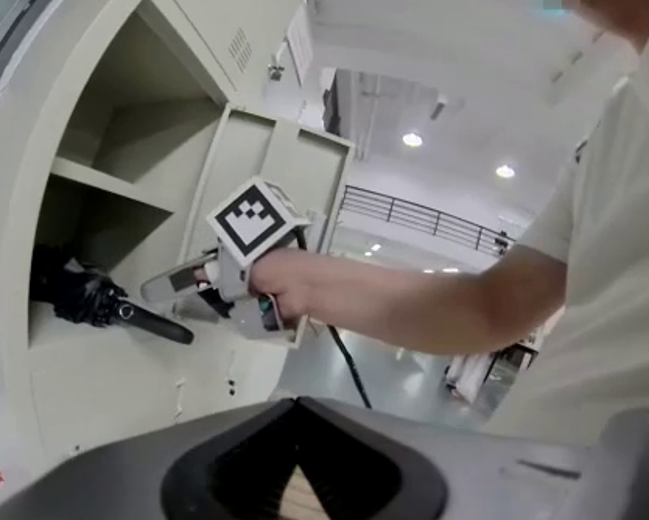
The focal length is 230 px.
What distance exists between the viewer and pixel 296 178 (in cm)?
43.6

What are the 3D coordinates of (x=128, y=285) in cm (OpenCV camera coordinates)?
(-41.6, 4.6, 39.6)

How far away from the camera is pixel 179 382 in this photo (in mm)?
422

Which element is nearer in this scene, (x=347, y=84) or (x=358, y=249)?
(x=347, y=84)

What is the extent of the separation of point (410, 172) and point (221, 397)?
736.8cm

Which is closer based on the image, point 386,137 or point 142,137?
point 142,137

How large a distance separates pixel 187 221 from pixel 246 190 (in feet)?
0.757

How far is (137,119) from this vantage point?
42.4cm

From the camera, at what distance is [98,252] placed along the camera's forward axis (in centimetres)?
40.7

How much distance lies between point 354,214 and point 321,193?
6.567m

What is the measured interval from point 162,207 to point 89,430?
0.389m

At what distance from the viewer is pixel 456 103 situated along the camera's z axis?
4017 millimetres

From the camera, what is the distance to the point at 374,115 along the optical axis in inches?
208.84

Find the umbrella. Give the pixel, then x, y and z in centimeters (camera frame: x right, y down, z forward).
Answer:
(81, 301), at (-32.6, 4.8, 21.5)

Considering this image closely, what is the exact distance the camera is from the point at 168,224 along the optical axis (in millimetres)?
394

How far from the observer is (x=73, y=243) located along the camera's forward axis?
1.359 feet

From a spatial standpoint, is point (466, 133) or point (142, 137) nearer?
point (142, 137)

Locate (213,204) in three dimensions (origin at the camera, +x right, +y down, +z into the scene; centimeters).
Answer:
(-19.7, -10.5, 39.4)
